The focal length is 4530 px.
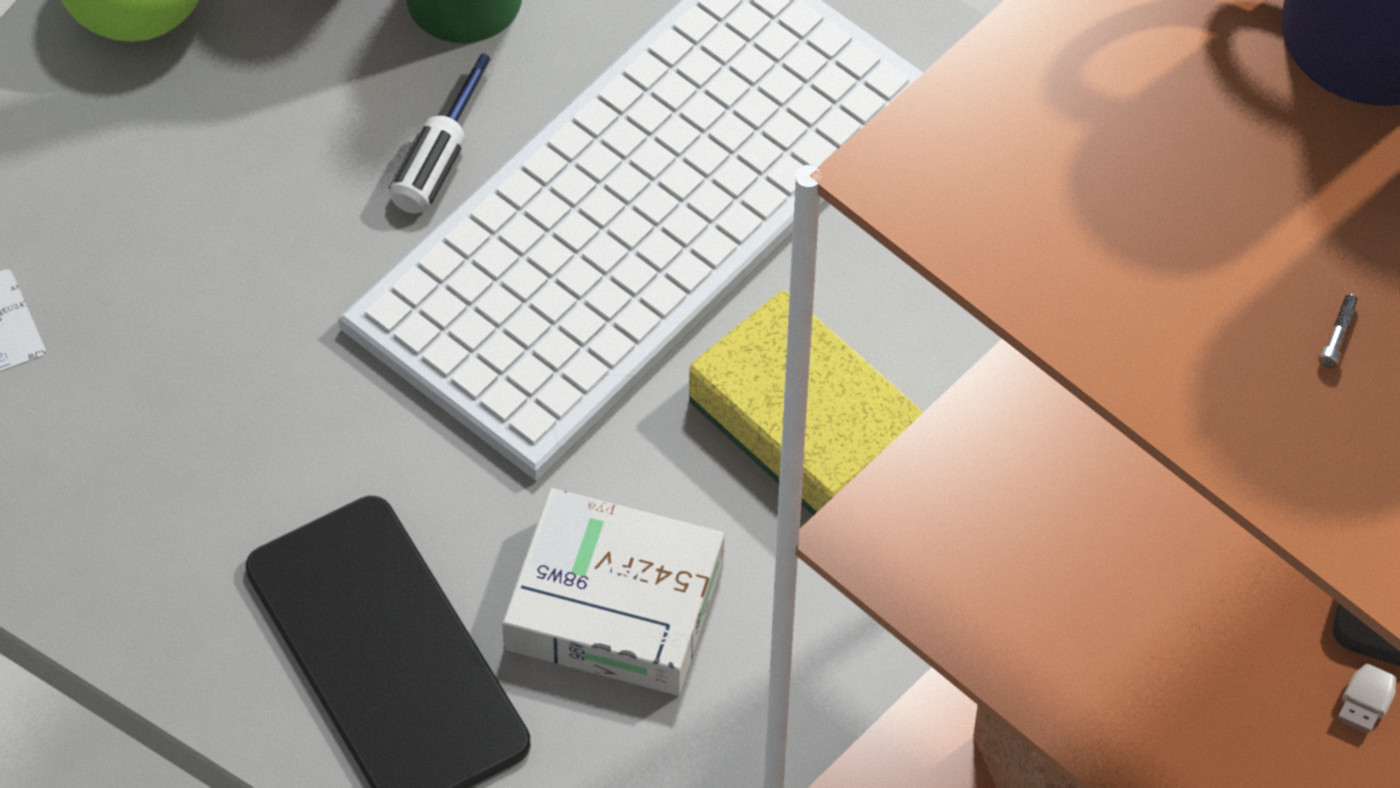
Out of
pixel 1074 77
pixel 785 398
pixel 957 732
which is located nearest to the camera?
pixel 1074 77

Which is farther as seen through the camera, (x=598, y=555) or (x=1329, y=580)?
(x=598, y=555)

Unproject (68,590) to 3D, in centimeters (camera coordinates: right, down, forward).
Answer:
(-29.9, 9.3, 214.7)

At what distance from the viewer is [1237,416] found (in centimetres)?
156.7

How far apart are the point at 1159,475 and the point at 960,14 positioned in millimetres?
513

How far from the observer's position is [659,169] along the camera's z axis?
2252mm

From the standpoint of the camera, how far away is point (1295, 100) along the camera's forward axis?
163.5cm

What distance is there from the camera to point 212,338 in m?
2.22

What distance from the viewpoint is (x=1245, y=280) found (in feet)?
5.24

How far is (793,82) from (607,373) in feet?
0.63

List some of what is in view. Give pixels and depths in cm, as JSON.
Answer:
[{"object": "phone", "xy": [387, 651], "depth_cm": 212.3}, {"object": "box", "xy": [613, 591], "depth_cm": 211.9}]

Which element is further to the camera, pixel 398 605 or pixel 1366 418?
pixel 398 605

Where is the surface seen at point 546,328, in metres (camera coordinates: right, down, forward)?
(-0.075, -0.032, 2.204)

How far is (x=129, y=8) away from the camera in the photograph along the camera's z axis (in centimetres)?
225.9

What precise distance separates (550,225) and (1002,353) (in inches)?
15.72

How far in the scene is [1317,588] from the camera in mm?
1840

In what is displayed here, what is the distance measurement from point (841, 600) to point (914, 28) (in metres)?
0.33

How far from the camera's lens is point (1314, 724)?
1809mm
